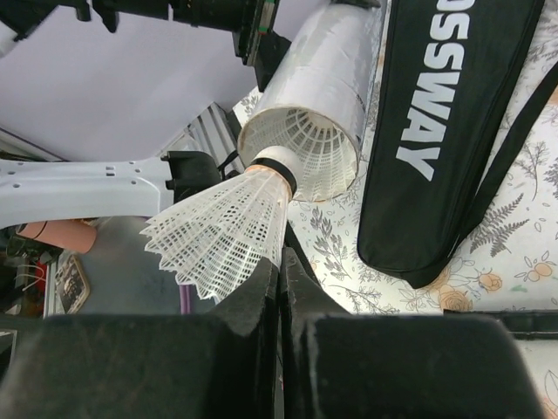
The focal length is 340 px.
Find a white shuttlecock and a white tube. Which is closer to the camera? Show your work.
White shuttlecock: pixel (212, 237), depth ≈ 14.8 cm
White tube: pixel (312, 127), depth ≈ 20.7 cm
Compare the depths: 14.8 < 20.7
Closer to the camera: white shuttlecock
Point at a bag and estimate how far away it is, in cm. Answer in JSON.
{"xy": [456, 52], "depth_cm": 43.1}
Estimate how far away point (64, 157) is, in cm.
67.9
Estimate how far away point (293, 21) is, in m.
0.639
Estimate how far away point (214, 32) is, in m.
0.607
